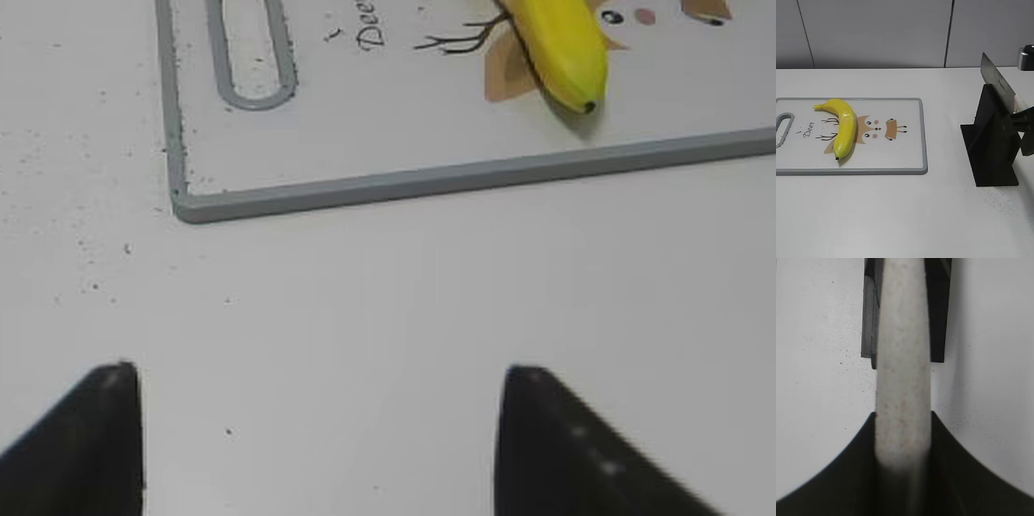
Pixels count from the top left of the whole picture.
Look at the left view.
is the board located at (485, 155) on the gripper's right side yes
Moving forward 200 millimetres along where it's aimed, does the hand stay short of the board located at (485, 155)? yes
